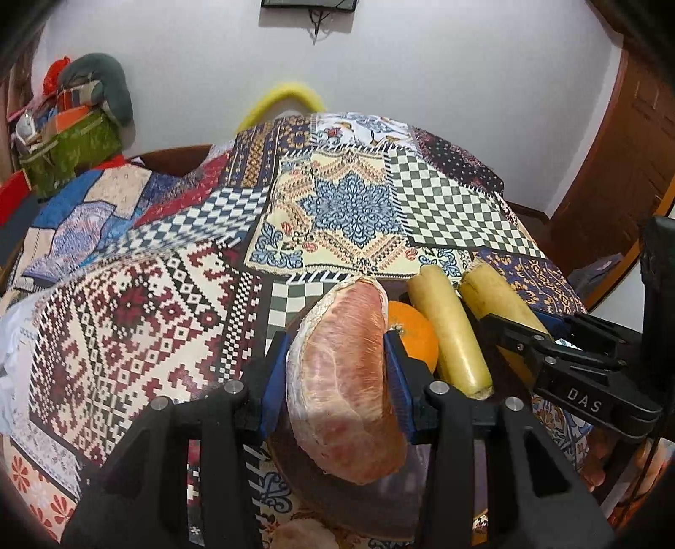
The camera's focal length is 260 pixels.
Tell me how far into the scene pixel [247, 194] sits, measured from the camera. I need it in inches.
12.8 inches
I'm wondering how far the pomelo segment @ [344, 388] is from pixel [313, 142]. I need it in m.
0.390 meters
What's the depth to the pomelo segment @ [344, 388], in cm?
9.2 centimeters
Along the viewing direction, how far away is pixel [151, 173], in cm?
57.2 centimeters
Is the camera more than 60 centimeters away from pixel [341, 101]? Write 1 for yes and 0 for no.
1
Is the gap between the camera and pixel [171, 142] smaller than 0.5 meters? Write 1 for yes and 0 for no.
0
